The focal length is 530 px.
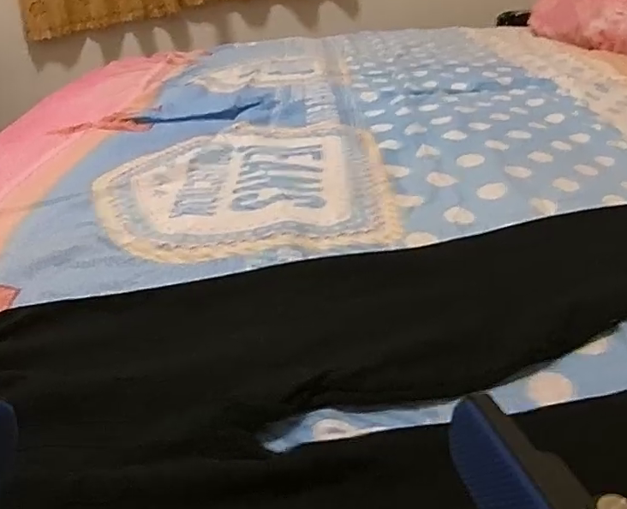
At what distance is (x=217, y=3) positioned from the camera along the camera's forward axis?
209.8cm

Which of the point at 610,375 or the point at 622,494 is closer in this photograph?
the point at 622,494

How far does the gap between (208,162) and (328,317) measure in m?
0.34

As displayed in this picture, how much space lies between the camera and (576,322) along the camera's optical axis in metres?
0.32

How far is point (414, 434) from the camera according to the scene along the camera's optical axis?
258 mm

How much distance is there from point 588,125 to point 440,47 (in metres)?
0.62

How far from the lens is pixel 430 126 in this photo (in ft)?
2.23

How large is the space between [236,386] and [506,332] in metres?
0.18

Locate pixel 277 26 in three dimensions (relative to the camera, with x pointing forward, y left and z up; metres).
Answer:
(2.179, 0.138, 1.013)

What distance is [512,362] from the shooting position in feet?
1.00

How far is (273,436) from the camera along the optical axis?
276mm

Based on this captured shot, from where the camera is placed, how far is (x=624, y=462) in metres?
0.23

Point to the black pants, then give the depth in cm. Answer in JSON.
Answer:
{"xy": [212, 434], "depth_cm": 26.8}

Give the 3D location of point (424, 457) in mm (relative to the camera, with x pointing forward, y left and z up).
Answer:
(248, -59, -102)

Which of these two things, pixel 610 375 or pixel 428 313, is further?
pixel 428 313

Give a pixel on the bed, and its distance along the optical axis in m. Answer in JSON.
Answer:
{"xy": [418, 142], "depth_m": 0.635}

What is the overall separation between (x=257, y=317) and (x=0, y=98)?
2494 mm

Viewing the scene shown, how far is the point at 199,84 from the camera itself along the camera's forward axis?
0.98m
